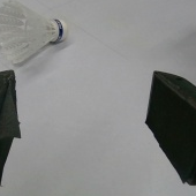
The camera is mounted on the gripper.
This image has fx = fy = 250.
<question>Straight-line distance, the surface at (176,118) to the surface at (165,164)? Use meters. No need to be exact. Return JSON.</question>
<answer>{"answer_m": 0.28}</answer>
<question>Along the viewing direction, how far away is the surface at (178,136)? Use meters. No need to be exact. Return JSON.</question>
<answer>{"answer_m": 0.09}</answer>
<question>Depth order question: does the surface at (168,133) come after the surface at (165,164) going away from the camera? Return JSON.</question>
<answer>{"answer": false}</answer>
